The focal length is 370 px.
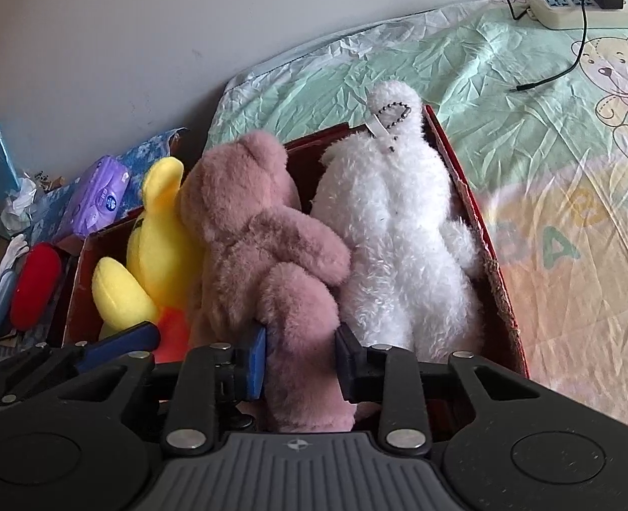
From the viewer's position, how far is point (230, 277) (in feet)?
0.51

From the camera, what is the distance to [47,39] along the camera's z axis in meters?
0.47

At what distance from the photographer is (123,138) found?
0.69m

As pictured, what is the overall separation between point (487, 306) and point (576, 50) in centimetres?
42.0

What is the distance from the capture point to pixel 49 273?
50.6 centimetres

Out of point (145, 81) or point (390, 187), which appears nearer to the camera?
point (390, 187)

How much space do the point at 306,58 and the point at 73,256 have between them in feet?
1.62

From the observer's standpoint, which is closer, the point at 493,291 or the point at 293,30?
the point at 493,291

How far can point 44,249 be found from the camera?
1.709ft

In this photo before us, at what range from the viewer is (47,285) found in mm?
498

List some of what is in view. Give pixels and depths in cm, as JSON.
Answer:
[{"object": "power strip", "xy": [564, 14], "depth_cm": 33.1}, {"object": "white plush", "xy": [402, 234], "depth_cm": 15.3}, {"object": "red box", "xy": [500, 294], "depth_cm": 13.6}, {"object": "pink bear", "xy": [267, 244], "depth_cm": 15.8}, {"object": "yellow plush", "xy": [156, 234], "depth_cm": 19.6}]

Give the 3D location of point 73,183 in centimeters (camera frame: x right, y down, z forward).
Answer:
(-53.6, -15.5, 70.4)

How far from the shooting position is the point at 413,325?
14.8cm

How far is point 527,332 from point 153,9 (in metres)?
0.64

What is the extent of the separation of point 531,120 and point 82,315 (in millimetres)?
444

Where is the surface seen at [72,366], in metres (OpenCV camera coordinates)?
(-0.114, 0.054, 0.146)

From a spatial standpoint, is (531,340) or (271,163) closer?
(271,163)

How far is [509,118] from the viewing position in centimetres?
32.8
